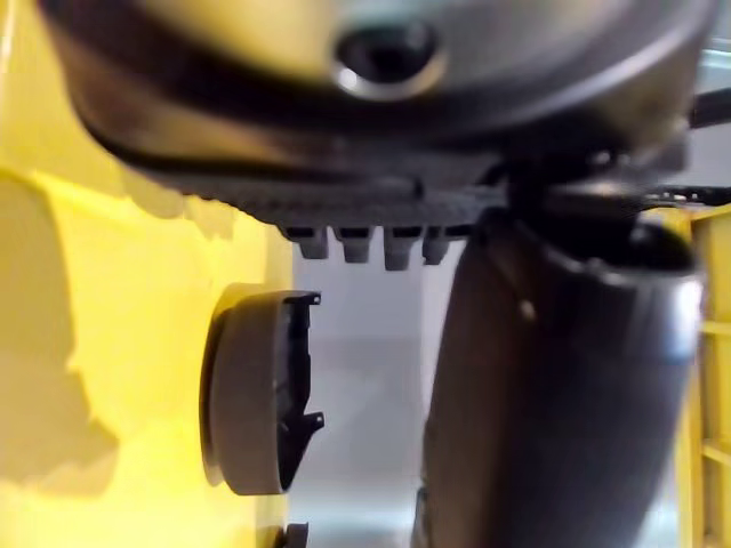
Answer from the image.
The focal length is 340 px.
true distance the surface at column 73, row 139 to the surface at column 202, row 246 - 9.7 centimetres.
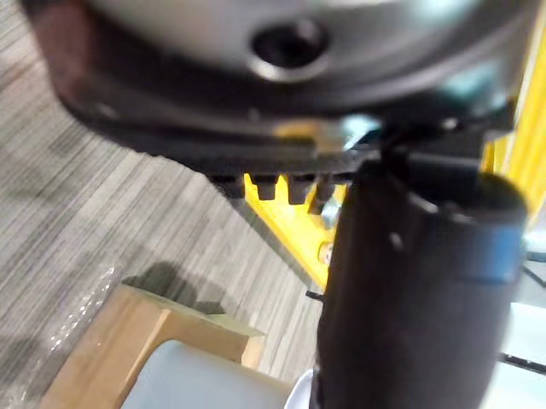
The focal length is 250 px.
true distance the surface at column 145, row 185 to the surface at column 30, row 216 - 24.4 centimetres.
